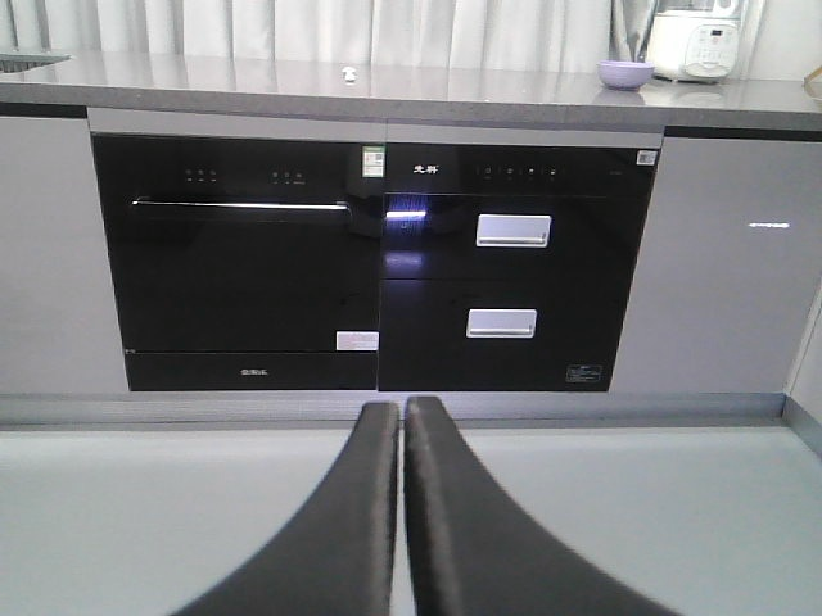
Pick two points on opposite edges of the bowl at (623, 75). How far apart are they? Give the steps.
Real size: about 11.7 cm
Edges: (599, 75), (651, 75)
Apparent size = 651 - 599 = 52 px
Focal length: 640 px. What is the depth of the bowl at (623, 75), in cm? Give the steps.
Depth = focal length * real size / apparent size = 640 * 11.7 / 52 = 144.0 cm
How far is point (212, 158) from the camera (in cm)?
131.8
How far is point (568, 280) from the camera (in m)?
1.499
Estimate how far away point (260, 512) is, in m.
1.356
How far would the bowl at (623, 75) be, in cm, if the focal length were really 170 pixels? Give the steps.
Depth = focal length * real size / apparent size = 170 * 11.7 / 52 = 38.2 cm
